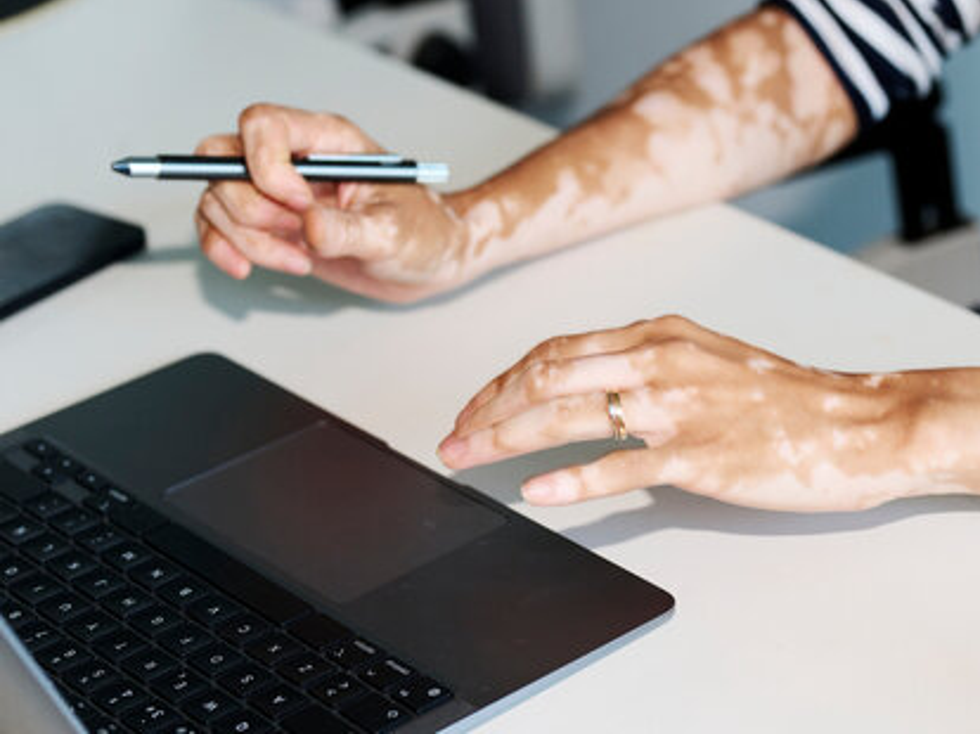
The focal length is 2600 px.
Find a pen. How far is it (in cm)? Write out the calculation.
Pixel: (301, 162)
Opposite edges: (112, 166), (446, 169)
Apparent span = sqrt((446 - 112)^2 + (169 - 166)^2) = 334 px
Actual span: about 13.8 cm
Depth = focal length * actual span / apparent span = 2600 * 13.8 / 334 = 107.4 cm
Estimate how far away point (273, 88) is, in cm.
132.2
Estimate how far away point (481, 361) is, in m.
1.06
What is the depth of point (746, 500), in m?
0.94
